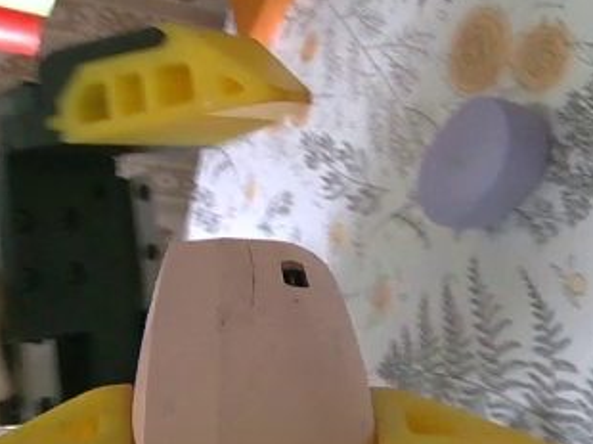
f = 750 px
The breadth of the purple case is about 4.7 centimetres.
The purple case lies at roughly 28.1 centimetres from the camera.
